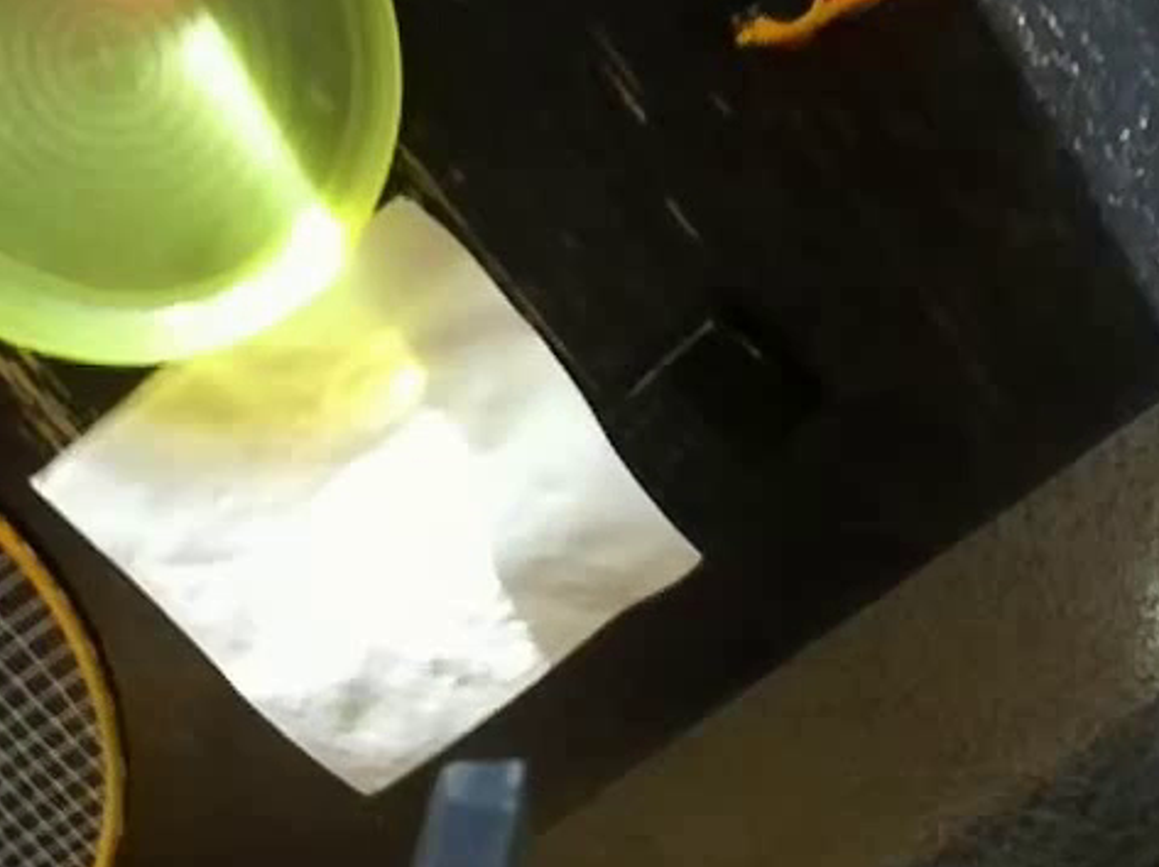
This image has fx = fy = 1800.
Is the white paper seen at (373, 552) narrower than 100 mm or not?
No.

Which direction, right or left, would a robot push the green bowl seen at (86, 37) to get it to the white paper seen at (373, 552)?
Right.

Looking from the green bowl seen at (86, 37) in the image, is the white paper seen at (373, 552) up or down?
Down.

